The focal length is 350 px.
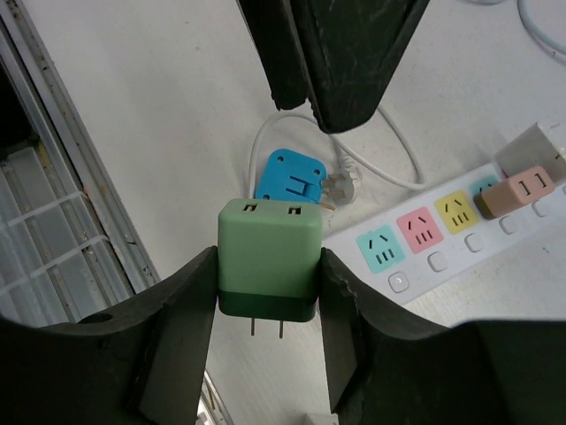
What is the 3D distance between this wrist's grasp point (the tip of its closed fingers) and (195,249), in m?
0.169

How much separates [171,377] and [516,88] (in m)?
0.482

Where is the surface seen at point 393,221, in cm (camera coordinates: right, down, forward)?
(9.7, 0.4, 30.3)

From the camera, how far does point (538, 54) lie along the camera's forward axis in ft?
1.393

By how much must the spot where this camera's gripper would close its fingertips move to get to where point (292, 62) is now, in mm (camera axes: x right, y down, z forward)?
(10, -89, 12)

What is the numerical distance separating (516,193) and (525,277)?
0.113m

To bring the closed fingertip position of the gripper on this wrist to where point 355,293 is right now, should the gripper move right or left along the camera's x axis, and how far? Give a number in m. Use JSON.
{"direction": "right", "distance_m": 0.026}

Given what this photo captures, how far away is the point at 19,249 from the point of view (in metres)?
0.284

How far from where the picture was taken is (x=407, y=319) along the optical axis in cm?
7.6

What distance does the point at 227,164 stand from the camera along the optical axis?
32.9 centimetres

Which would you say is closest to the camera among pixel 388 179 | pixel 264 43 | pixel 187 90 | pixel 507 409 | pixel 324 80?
pixel 507 409

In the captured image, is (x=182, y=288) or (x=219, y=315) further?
(x=219, y=315)

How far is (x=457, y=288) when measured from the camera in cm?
32.6

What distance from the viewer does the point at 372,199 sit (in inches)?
13.35

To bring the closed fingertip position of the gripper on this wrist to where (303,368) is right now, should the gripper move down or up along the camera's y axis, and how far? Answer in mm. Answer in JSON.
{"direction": "down", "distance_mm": 109}

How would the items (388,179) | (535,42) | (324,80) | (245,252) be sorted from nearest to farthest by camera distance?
(324,80) → (245,252) → (388,179) → (535,42)

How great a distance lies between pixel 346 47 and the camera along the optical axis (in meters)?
0.080

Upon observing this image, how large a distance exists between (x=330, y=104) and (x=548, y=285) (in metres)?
0.370

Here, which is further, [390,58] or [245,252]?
[245,252]

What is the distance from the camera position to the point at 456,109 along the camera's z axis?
384 millimetres

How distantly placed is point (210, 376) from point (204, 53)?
0.311 metres

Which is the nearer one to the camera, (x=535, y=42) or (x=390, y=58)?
(x=390, y=58)

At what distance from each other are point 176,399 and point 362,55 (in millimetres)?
97

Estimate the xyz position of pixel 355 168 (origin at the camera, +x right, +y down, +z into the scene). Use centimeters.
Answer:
(6.8, -4.6, 32.7)

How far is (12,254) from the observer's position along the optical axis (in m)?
0.282

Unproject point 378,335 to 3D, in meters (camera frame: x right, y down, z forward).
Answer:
(0.017, 0.021, 0.062)

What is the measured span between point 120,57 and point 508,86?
0.433 metres
